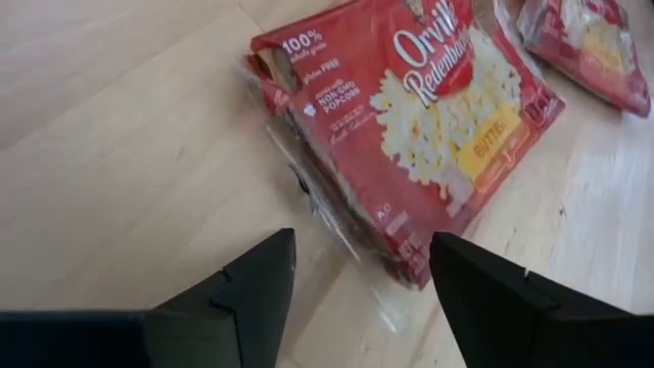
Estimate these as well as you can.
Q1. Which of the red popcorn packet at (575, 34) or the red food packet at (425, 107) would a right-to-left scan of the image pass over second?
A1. the red food packet

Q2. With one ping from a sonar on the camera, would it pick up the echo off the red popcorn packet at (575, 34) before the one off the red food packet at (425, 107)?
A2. no

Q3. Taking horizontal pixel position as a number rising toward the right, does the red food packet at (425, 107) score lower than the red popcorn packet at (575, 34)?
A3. yes

